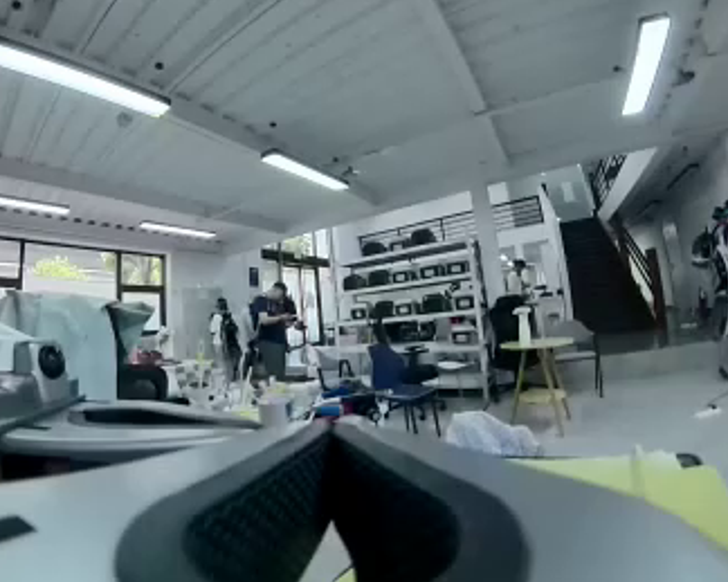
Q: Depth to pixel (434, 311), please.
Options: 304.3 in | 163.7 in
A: 163.7 in
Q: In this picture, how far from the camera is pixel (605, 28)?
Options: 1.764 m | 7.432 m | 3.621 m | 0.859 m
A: 1.764 m
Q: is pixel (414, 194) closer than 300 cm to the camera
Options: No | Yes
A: No
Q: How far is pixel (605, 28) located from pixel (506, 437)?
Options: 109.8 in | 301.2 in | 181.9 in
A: 109.8 in
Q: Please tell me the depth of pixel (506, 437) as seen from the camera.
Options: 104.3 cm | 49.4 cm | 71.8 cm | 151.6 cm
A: 151.6 cm
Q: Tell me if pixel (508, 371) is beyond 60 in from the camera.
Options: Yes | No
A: Yes
